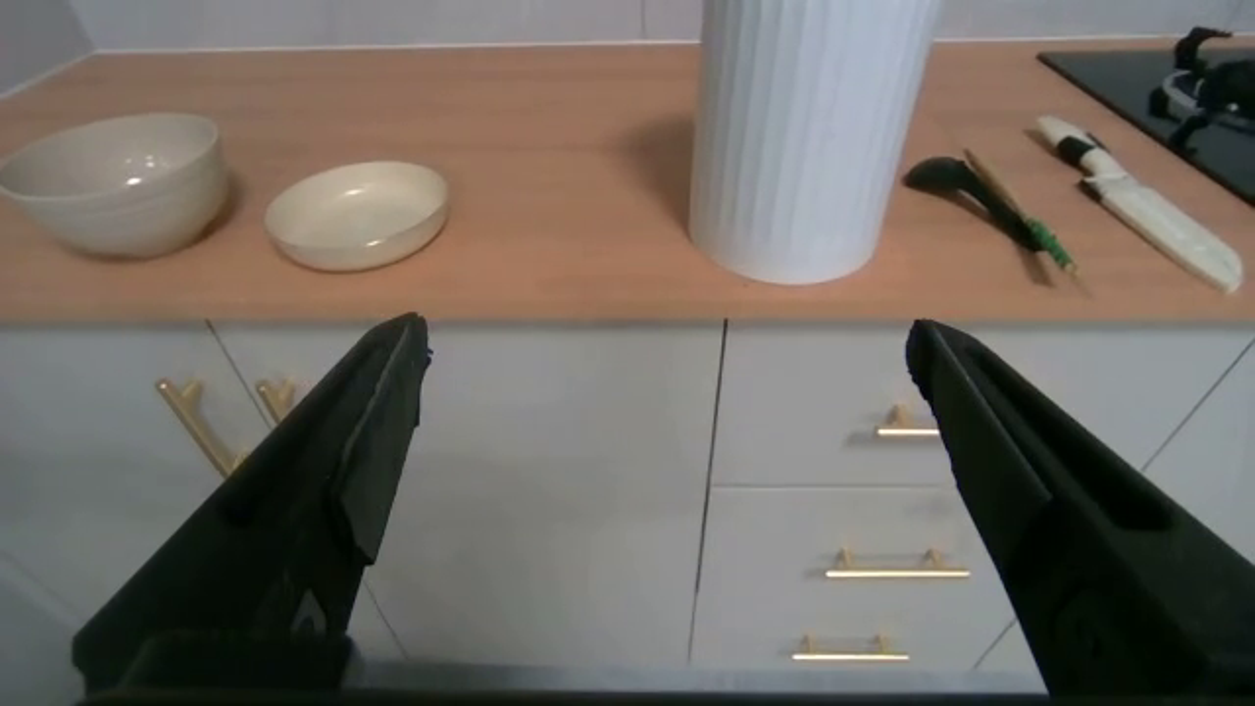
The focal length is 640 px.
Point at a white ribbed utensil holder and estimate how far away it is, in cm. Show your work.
Position in the image: (810, 128)
Opposite edges: (694, 130), (903, 145)
Size in pixels = sqrt((903 - 694)^2 + (145 - 130)^2) = 210 px
Actual size: about 13.3 cm
Distance = focal length * actual size / size in pixels = 640 * 13.3 / 210 = 40.5 cm
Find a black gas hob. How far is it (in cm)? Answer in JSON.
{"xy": [1134, 81], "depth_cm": 71.4}
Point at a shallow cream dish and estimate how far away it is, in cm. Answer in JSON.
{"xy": [357, 212], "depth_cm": 51.4}
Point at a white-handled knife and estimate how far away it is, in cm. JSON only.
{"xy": [1142, 201], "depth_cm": 50.0}
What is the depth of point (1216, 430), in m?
0.528
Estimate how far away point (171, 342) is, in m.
0.485
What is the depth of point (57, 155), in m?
0.481
